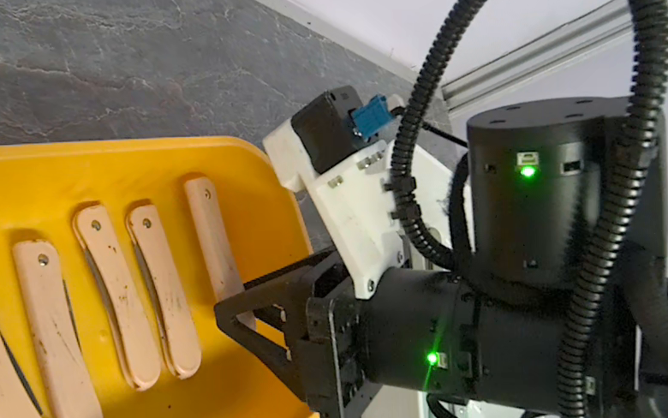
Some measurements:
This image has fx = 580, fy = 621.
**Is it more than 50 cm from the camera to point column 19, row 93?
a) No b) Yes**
a

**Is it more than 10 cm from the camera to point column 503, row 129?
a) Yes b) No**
a

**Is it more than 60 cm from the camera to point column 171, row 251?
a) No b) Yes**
a

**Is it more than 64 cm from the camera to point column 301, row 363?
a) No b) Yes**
a

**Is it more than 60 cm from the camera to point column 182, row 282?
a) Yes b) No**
b

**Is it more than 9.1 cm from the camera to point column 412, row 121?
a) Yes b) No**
a

